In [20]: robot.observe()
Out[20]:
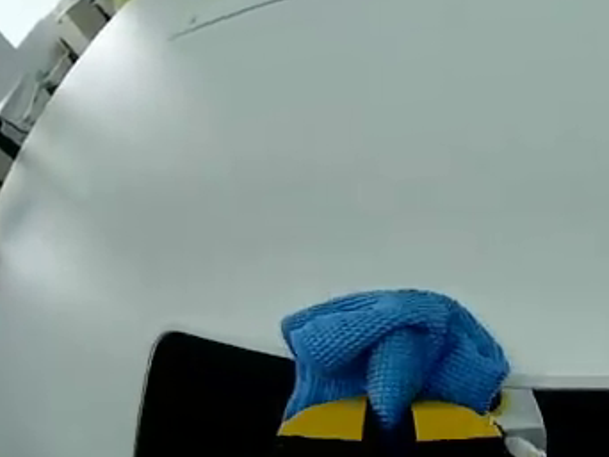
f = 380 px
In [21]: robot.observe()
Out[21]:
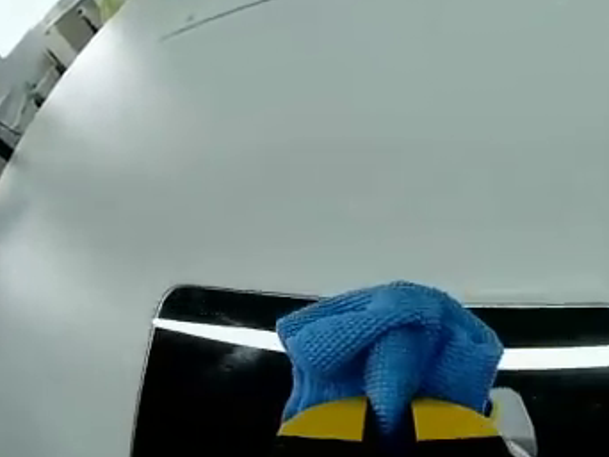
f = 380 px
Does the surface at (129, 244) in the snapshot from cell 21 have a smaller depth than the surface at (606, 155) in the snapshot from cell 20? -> nope
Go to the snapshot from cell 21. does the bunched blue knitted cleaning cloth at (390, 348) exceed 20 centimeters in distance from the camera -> nope
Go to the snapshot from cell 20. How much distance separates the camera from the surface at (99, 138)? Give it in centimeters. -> 36.7
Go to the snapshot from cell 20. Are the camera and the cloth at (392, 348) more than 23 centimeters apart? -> nope
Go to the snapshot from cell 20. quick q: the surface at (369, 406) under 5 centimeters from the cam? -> nope
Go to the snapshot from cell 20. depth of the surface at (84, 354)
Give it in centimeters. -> 22.7
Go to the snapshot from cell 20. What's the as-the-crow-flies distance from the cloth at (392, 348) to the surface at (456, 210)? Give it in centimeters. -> 8.2
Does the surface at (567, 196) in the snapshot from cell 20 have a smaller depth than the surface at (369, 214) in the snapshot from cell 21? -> yep
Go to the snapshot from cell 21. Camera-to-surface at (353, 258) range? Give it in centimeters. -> 16.9
